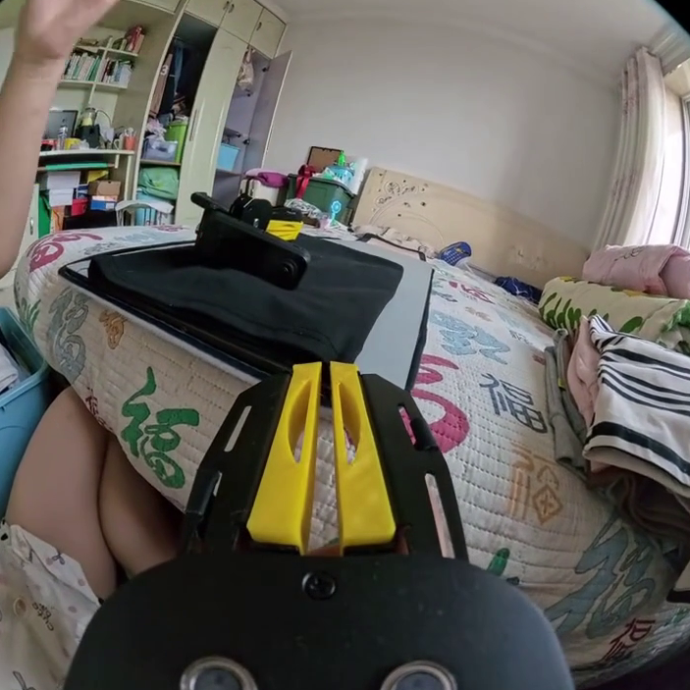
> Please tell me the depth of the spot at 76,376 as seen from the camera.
0.570 metres
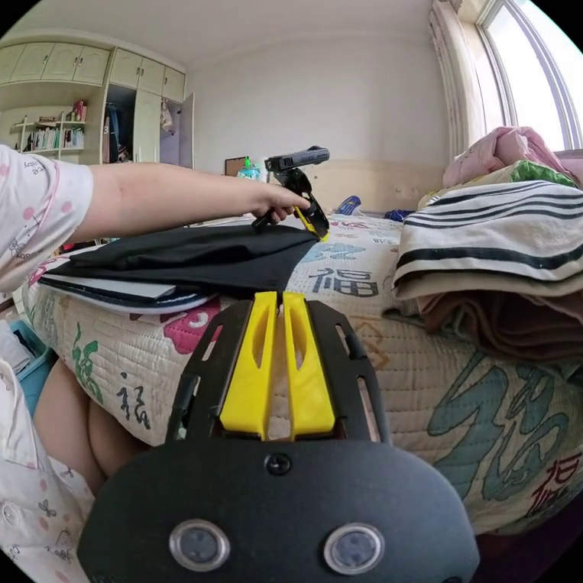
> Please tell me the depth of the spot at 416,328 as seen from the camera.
0.334 metres
